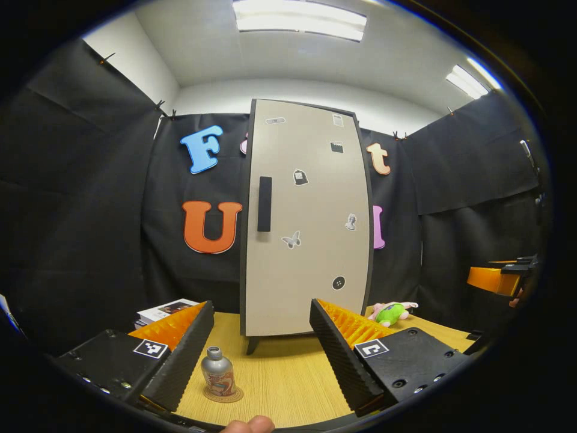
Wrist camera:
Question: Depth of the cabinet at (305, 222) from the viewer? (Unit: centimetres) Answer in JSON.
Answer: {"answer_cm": 51.4}

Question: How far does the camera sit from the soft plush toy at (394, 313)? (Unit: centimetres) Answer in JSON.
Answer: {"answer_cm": 57.5}

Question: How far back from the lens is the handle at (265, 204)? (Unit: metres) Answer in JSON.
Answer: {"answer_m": 0.482}

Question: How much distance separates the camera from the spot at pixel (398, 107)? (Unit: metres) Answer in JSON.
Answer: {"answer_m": 1.716}

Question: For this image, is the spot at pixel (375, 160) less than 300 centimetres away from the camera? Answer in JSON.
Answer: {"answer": true}

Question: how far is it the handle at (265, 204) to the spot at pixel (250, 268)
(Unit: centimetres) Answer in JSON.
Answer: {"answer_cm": 18.7}

